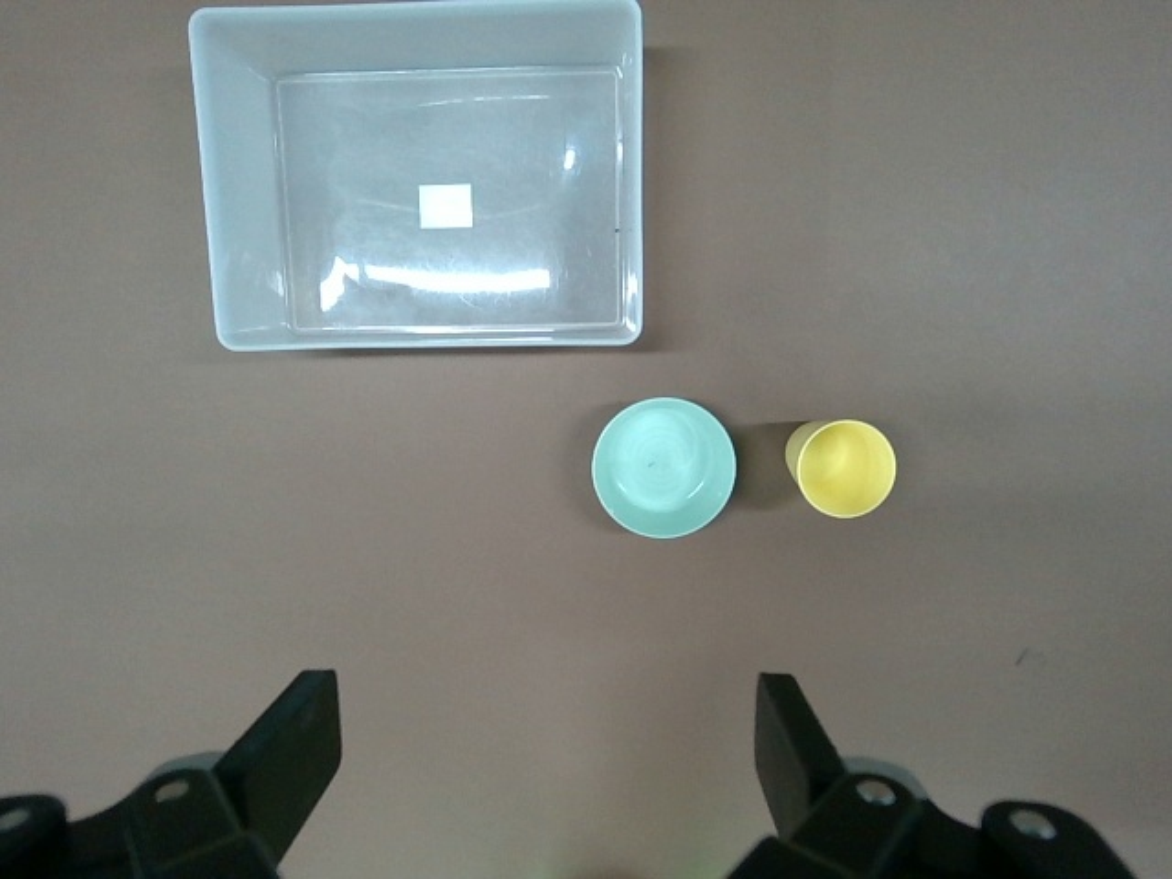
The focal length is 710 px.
> Where, left or right, would the cup be in a top-bottom flipped copy of the picture?
right
> Is the cup's pixel x-coordinate less than half the image width?
no
